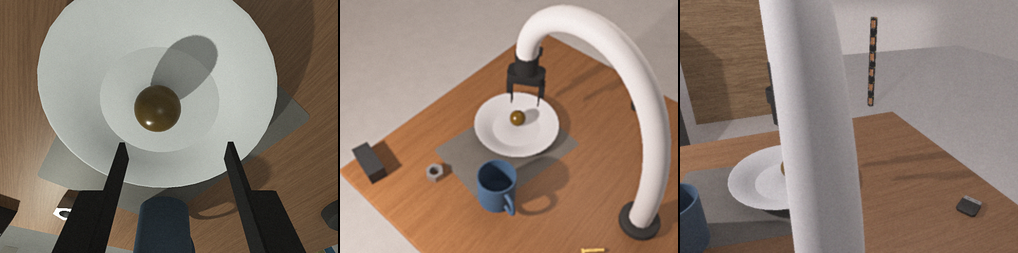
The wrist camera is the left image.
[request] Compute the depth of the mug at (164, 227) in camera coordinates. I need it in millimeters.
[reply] 258
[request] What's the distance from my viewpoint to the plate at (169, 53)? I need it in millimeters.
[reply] 160
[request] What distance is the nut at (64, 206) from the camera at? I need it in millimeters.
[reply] 290
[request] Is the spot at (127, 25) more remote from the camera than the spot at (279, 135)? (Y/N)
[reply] N.
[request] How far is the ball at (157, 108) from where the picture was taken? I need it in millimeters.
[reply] 147
